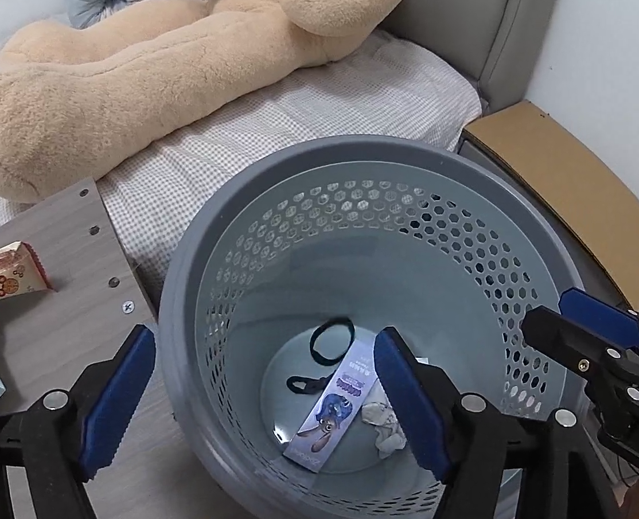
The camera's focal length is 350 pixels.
Input: What depth would a depth sensor at the camera report for the crumpled white tissue seen at 383,426? A rough figure will do. Reply in plain English.
Output: It's about 35cm away.
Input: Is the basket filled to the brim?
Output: No, it's mostly empty.
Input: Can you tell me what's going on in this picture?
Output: Black gripper fingers with blue pads are held over a grey basket containing a few small items, with a large tan plush toy lying on a bed behind it.
Input: does the spot at 225,247 sit closer to the lens than the spot at 323,445 does
(Y/N)
Output: Y.
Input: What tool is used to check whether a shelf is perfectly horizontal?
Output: A spirit level
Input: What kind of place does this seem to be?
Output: It looks like a bedroom, with a bed right next to a wooden surface.
Input: What's the distance from my viewpoint to the large tan teddy bear seen at 208,27? A rough figure will do. Reply in plain English.
Output: I'd estimate 41cm.
